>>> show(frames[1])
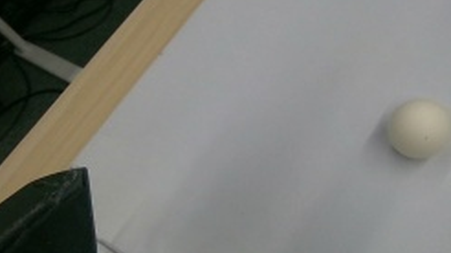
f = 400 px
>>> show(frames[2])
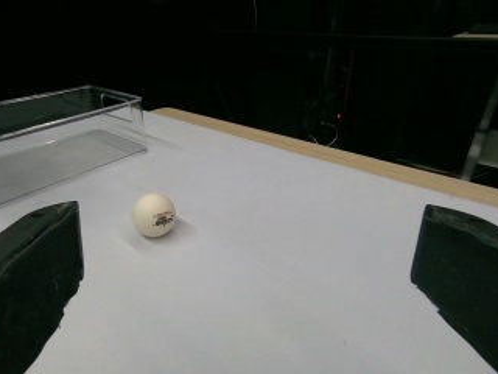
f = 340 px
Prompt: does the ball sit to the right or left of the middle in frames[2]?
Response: left

